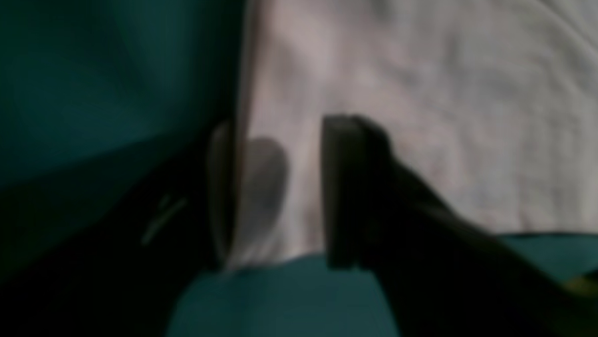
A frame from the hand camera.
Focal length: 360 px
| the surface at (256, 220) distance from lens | 110 millimeters |
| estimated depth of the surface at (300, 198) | 117 millimeters |
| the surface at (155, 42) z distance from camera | 88 millimeters |
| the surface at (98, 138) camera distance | 85 millimeters |
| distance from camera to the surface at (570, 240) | 213 millimeters |
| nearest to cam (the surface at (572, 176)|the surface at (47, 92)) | The surface at (47, 92) |
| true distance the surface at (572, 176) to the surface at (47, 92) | 246 millimeters |
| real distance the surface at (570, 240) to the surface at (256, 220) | 202 millimeters |
